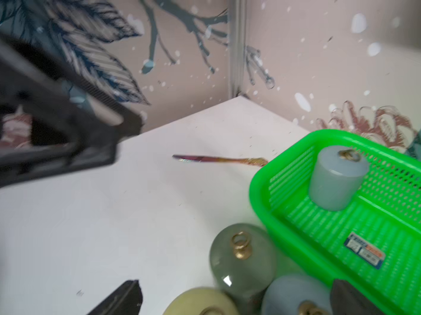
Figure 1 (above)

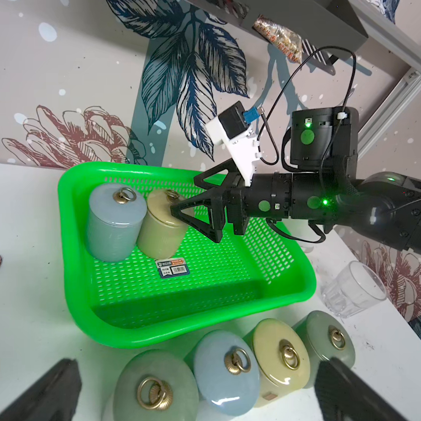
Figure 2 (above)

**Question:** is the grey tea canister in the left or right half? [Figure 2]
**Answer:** Left

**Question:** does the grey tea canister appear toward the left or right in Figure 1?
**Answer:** Right

